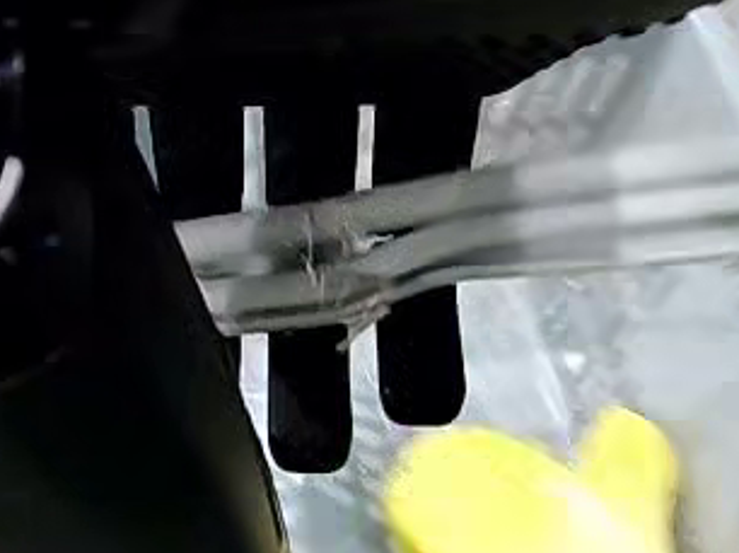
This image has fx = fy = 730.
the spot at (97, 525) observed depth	0.064 meters
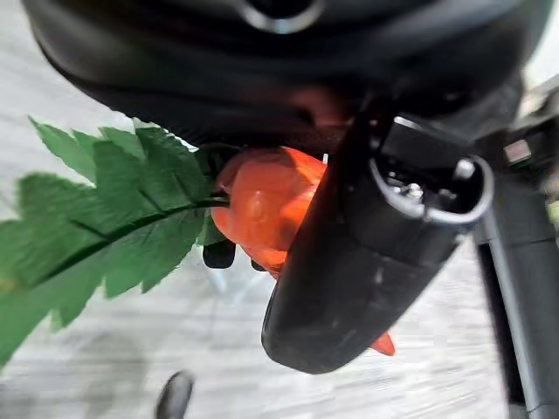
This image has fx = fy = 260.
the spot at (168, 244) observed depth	0.097 meters
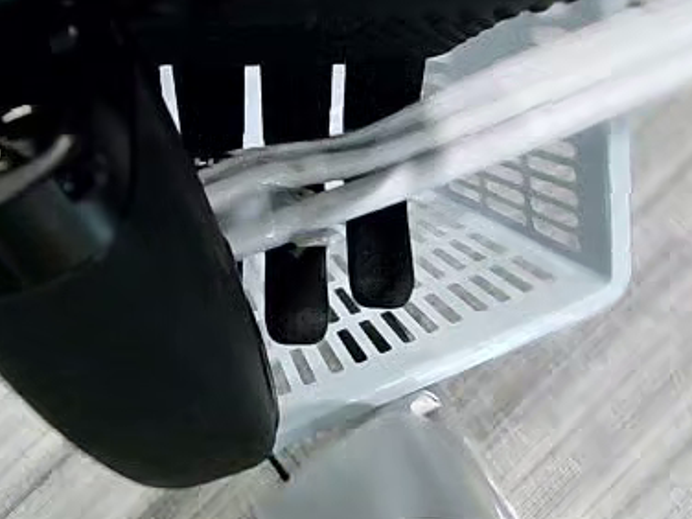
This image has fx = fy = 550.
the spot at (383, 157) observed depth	0.100 meters
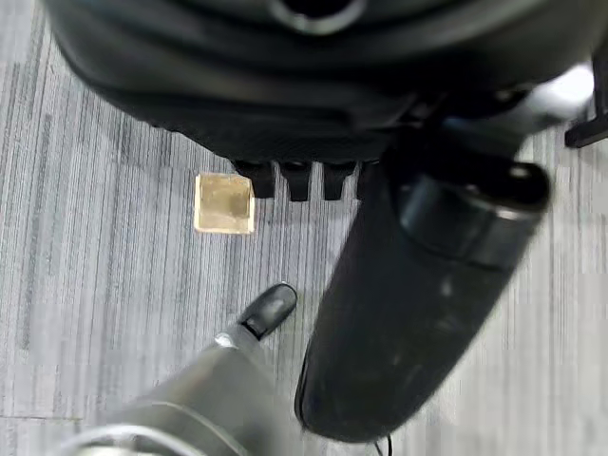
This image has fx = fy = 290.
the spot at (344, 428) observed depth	0.076 meters
